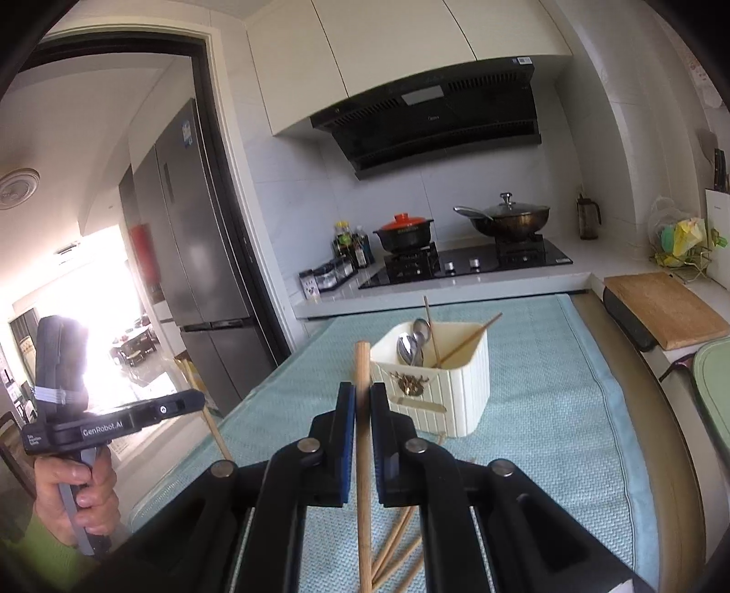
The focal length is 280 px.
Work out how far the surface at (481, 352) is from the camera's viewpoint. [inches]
14.1
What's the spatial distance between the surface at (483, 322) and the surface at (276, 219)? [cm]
83.5
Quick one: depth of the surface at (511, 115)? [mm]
795
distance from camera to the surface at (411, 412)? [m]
0.396
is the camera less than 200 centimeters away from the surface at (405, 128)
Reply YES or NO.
YES.
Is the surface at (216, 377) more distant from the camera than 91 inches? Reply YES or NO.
NO.
